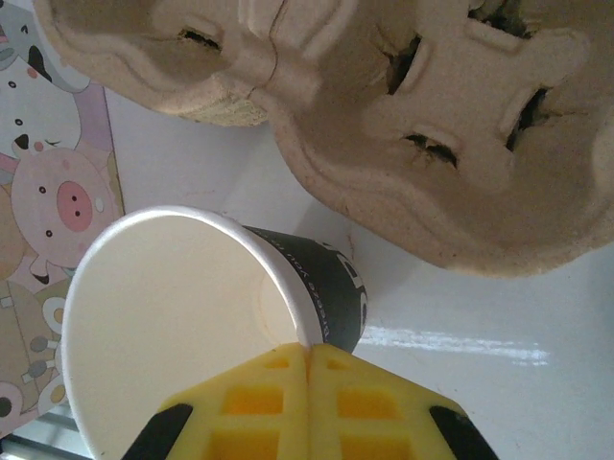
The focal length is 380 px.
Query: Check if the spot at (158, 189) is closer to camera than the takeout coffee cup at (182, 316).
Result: No.
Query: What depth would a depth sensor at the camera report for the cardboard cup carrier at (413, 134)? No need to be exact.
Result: Roughly 14 cm.
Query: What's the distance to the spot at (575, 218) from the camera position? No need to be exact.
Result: Roughly 10 cm.
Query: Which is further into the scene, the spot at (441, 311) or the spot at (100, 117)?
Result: The spot at (100, 117).
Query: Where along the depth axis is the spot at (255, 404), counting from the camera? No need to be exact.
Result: Roughly 7 cm.
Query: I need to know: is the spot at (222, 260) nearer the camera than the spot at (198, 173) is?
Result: Yes.
